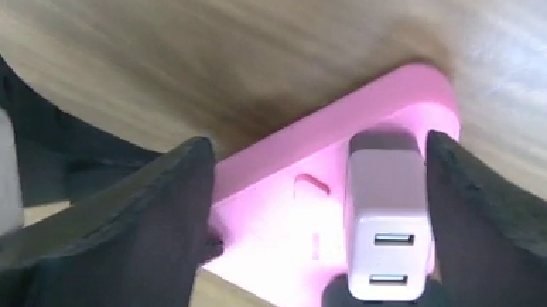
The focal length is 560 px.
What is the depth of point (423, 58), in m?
0.231
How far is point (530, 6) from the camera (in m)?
0.210
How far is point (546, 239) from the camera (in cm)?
7.9
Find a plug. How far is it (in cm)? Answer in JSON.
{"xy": [386, 212], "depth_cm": 16.7}
